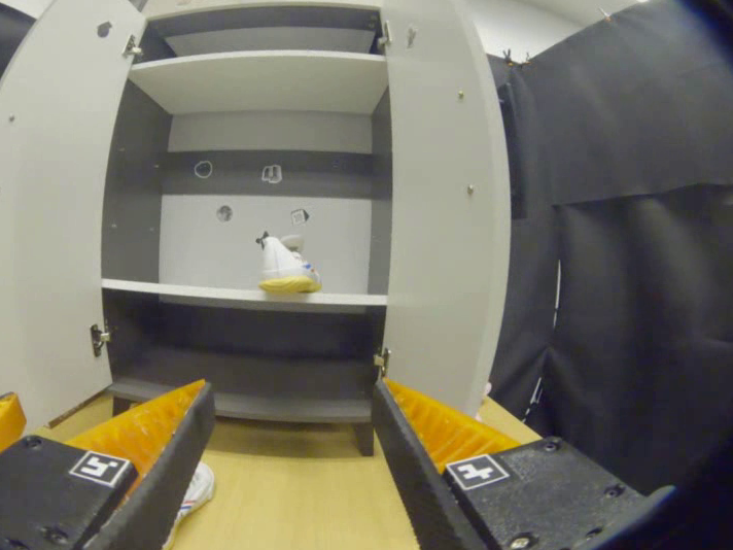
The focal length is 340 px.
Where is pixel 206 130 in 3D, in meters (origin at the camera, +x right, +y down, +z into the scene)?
(-0.359, -0.388, 0.639)

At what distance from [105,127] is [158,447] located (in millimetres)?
552

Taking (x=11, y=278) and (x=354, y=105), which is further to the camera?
(x=354, y=105)

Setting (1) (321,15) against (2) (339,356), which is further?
(2) (339,356)

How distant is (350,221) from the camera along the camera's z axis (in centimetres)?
72.1

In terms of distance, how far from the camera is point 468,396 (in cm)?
24.5

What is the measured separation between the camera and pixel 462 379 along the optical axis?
25.9cm

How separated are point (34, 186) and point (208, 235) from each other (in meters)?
0.45

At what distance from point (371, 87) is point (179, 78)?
14.82 inches

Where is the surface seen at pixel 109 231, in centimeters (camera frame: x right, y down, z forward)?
(-42.4, -8.1, 42.6)

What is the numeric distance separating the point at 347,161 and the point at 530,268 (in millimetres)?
764

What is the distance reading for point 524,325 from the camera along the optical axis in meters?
1.09

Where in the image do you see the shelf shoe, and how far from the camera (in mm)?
[283, 265], 394 mm

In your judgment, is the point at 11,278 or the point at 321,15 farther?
the point at 321,15

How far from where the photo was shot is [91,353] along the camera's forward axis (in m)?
0.37

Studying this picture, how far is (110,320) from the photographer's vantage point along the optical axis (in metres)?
0.43

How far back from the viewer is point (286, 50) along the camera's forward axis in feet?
1.39

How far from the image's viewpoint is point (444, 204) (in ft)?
1.02
